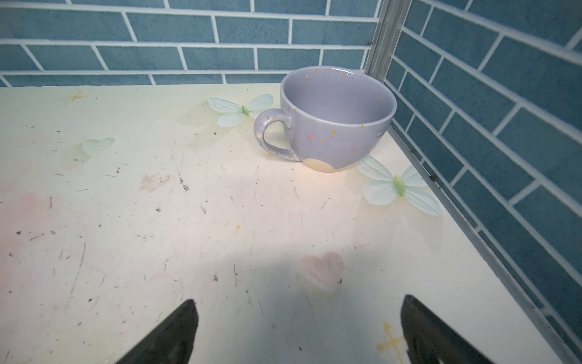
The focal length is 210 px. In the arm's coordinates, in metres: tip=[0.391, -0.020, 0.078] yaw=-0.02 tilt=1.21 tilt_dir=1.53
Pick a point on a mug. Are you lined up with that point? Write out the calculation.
Mug: pixel (336, 111)
Spot straight below the gripper: (288, 336)
Offset right in the image ≈ 0.057 m
Offset up in the image ≈ 0.228 m
Image right, in the arm's axes = (cos(yaw), sin(yaw)) = (cos(-0.02), sin(-0.02)) = (1.000, -0.020)
Image up, in the arm's axes = (-sin(yaw), cos(yaw)) = (0.020, 1.000)
Move = offset right × image right + offset up × image up = 0.057 × (1.000, -0.020) + 0.228 × (0.020, 1.000) = (0.062, 0.227) m
Goal = tip + move = (0.391, -0.020) + (0.062, 0.227) = (0.453, 0.207) m
Length of the move = √(0.062² + 0.227²) = 0.235 m
Lined up (within 0.02 m)? 0.235 ≥ 0.02, so no
